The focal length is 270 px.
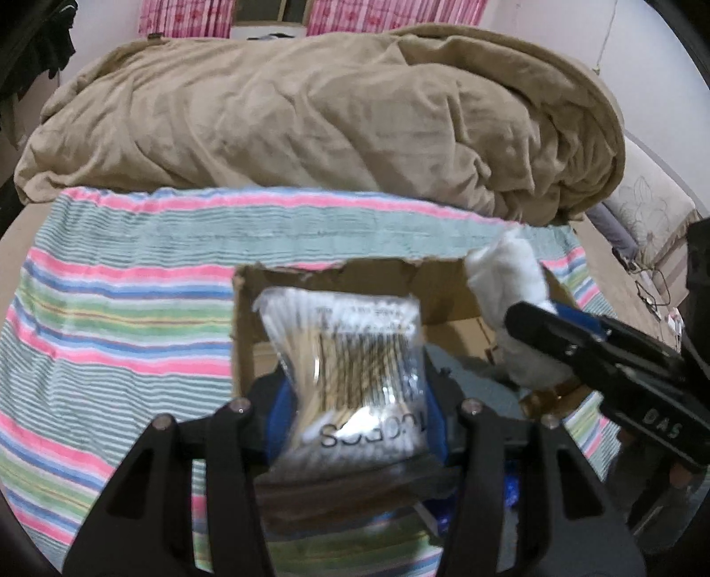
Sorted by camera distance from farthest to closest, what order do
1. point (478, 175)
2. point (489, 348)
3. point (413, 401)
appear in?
point (478, 175) > point (489, 348) > point (413, 401)

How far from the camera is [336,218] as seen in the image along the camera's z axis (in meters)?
0.27

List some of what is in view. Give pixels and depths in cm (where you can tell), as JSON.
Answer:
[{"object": "striped towel", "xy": [111, 320]}, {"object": "open cardboard box", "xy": [242, 337]}, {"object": "heaped tan duvet", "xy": [311, 116], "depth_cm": 27.0}]

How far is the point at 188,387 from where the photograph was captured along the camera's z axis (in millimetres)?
151

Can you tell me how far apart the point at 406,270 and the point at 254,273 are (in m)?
0.09

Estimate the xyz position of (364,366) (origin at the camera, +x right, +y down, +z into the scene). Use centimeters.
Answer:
(0.4, 2.8, 9.2)

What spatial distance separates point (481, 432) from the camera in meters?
0.06

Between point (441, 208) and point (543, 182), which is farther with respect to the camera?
point (543, 182)

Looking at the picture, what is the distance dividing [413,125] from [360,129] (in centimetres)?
6.4

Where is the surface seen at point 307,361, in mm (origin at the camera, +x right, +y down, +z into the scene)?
(-16, 26, 90)

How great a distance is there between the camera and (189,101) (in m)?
0.25

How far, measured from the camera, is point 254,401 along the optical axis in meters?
0.08

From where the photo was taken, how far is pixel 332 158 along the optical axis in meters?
0.29

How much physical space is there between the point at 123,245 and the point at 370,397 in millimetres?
259

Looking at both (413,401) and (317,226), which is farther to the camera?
(317,226)

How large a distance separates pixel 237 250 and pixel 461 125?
31.4 cm

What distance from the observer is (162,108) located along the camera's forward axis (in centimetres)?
23.3

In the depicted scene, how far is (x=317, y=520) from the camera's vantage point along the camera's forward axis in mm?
72
